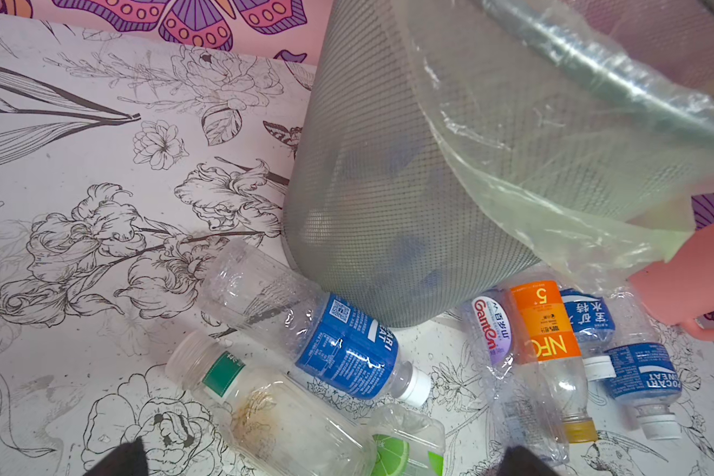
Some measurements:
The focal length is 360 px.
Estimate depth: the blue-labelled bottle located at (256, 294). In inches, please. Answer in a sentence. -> From the viewpoint of this photo, the blue-labelled bottle located at (256, 294) is 13.8in away.
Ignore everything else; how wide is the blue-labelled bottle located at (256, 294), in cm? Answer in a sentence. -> The span of the blue-labelled bottle located at (256, 294) from edge to edge is 6.3cm.
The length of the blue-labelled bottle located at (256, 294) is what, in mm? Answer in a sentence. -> Taking its longest dimension, the blue-labelled bottle located at (256, 294) measures about 228mm.
